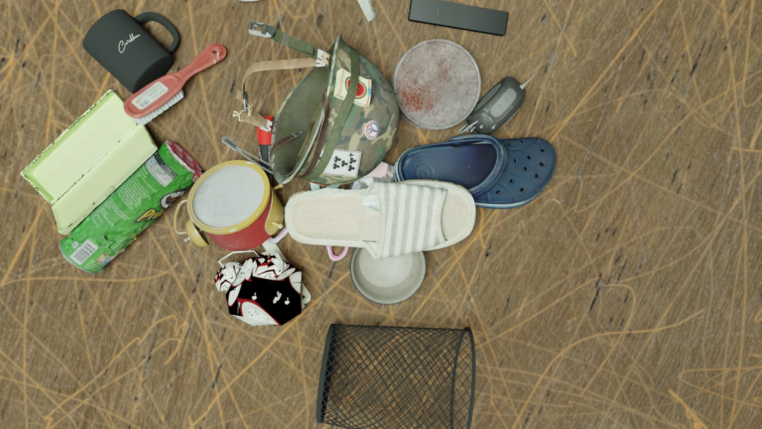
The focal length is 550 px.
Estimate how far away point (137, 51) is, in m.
0.735
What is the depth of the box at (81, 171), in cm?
79.7
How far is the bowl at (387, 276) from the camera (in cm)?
84.6
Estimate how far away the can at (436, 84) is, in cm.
82.0
